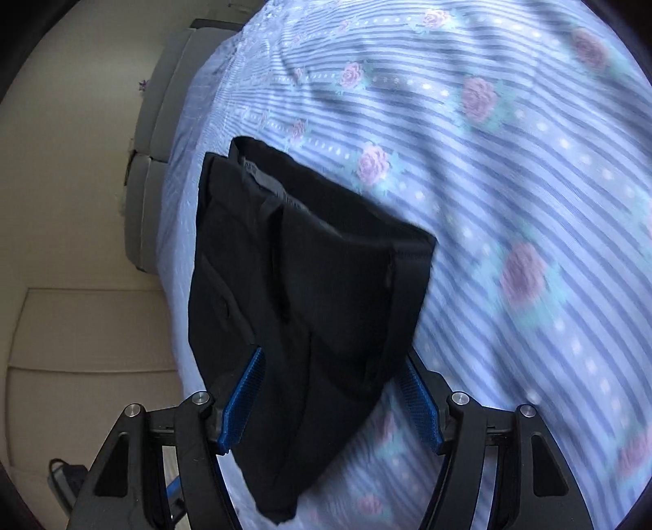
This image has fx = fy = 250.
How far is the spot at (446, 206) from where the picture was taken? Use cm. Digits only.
7.5
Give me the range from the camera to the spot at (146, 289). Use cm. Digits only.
200.2
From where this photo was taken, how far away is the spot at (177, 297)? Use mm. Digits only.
652
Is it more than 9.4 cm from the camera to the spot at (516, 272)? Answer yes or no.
No
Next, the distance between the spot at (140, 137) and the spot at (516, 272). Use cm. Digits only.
185.0
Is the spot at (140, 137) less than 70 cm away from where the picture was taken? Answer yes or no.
No
